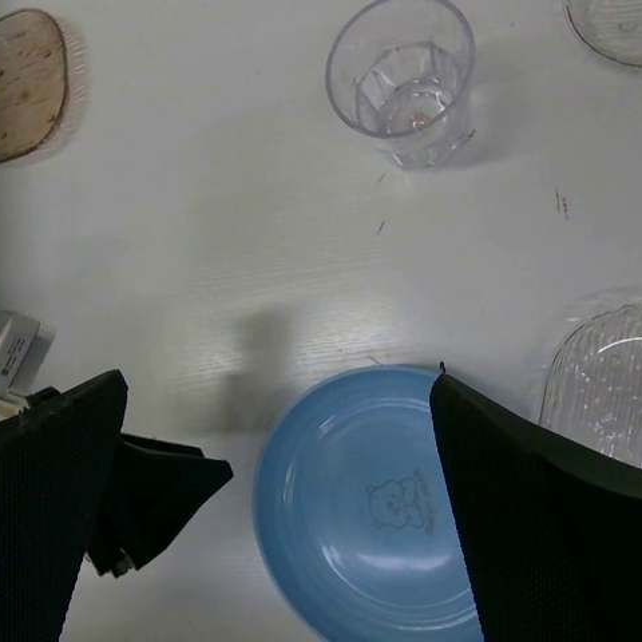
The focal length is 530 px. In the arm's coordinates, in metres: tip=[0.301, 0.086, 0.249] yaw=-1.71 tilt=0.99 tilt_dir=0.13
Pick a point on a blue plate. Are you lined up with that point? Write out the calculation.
Blue plate: pixel (355, 522)
Spot straight below the gripper: (413, 367)
Offset right in the image: about -0.045 m
Offset up in the image: about -0.111 m
Image right, in the arm's axes = (cos(yaw), sin(yaw)) = (cos(-1.71), sin(-1.71)) = (-0.139, -0.990)
Image up, in the arm's axes = (-sin(yaw), cos(yaw)) = (0.990, -0.139)
Move = offset right * image right + offset up * image up = -0.045 * (-0.139, -0.990) + (-0.111) * (0.990, -0.139) = (-0.104, 0.060) m
Goal = tip + move = (0.301, 0.086) + (-0.104, 0.060) = (0.197, 0.146) m
Distance to move = sqrt((-0.104)^2 + 0.060^2) = 0.120 m
Lined up (within 0.02 m)? 0.120 >= 0.02, so no
